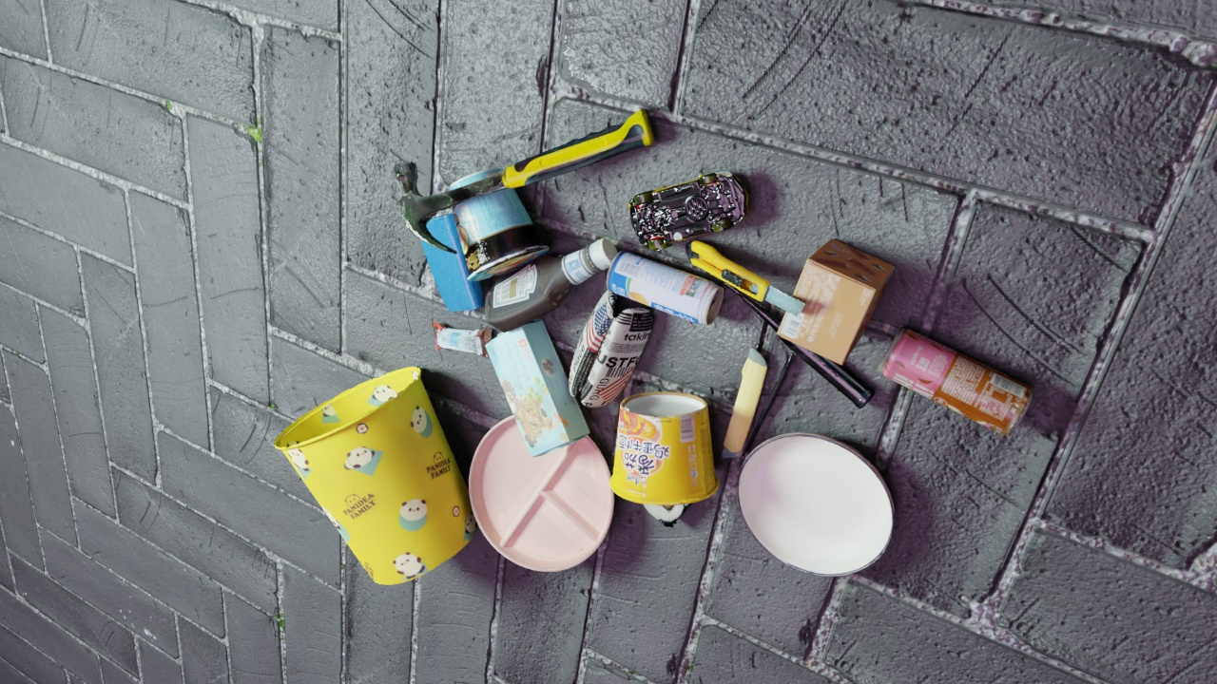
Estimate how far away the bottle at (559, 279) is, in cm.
111.8
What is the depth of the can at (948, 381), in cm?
92.1
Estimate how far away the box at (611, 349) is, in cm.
113.0
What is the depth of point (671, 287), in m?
1.024
